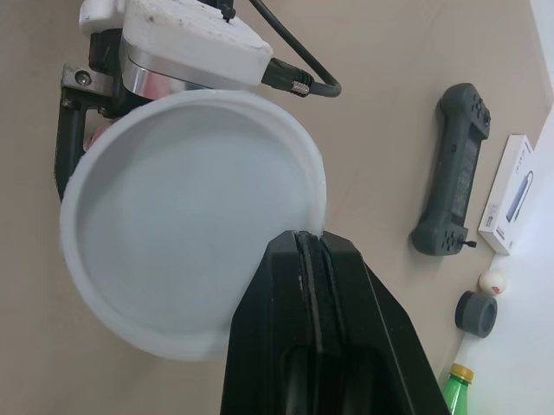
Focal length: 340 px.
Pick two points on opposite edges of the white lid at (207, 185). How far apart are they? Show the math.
Actual size ≈ 7.1 cm
Edges: (100, 320), (274, 104)
Size in pixels = √((274 - 100)² + (320 - 104)²) = 277 px
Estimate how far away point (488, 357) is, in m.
0.509
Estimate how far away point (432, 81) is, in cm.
40.0
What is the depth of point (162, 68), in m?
0.105
